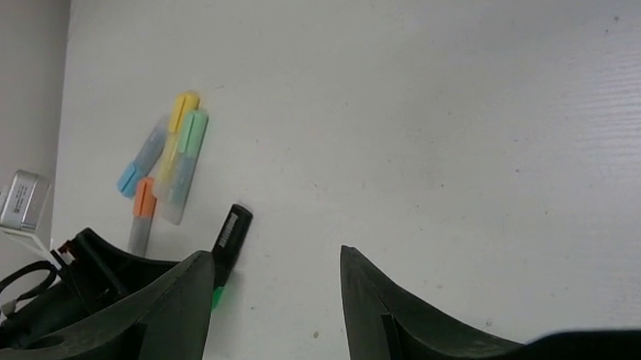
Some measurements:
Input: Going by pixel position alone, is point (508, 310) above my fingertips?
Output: no
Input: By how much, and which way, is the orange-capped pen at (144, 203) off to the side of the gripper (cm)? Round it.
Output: 16 cm to the left
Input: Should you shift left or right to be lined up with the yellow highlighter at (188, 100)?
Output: left
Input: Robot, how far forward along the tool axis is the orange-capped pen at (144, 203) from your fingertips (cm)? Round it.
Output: 22 cm
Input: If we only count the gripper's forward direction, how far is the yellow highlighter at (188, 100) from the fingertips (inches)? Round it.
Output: 11 in
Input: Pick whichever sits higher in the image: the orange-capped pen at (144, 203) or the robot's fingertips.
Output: the orange-capped pen at (144, 203)
